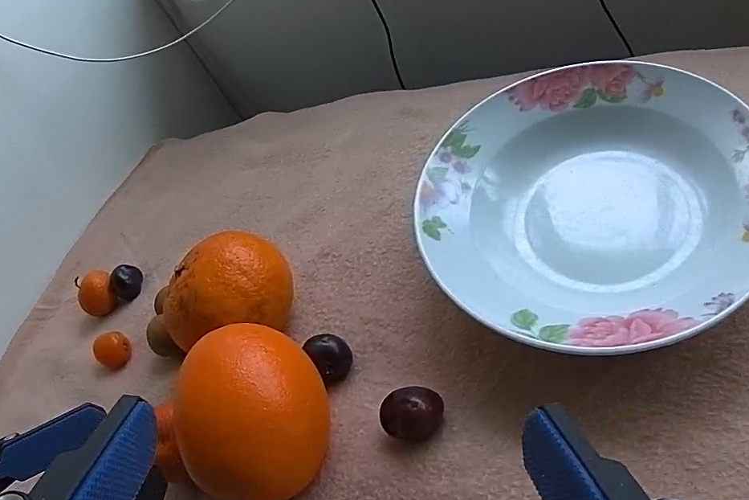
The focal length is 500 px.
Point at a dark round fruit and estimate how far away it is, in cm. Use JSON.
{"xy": [410, 409], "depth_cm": 17.6}
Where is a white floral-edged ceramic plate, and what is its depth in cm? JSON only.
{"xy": [611, 206], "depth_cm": 20.6}
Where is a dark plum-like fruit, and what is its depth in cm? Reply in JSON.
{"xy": [124, 279], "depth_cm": 35.4}
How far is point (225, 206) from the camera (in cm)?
37.2
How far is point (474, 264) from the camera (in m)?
0.20
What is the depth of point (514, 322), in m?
0.17
